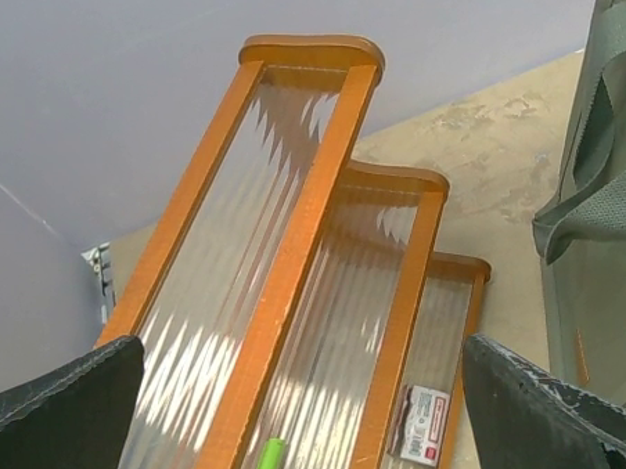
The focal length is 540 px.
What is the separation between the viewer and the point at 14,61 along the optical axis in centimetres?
53.5

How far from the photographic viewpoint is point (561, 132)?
26.18 inches

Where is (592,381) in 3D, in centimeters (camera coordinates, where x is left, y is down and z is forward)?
(-22.7, 11.9, 42.3)

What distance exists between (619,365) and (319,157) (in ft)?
0.809

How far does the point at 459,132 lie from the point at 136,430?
56.3cm

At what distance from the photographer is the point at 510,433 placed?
0.353 ft

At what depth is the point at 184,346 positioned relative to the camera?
30.2 centimetres

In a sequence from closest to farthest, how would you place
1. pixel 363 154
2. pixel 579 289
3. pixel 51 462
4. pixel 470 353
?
1. pixel 51 462
2. pixel 470 353
3. pixel 579 289
4. pixel 363 154

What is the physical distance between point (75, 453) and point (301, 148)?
0.919 ft

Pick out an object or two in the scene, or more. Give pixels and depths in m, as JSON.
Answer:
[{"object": "small card", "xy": [421, 424], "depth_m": 0.494}]

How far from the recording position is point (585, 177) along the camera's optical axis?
397 mm

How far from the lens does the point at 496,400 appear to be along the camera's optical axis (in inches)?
4.56

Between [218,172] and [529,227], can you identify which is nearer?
[218,172]

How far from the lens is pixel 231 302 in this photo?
0.314 metres

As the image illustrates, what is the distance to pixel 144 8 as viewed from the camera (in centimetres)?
53.5

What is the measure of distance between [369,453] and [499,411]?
0.269 m

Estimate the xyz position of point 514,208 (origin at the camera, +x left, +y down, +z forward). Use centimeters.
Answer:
(-23.5, -3.1, 62.2)

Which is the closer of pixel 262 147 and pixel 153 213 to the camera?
pixel 262 147
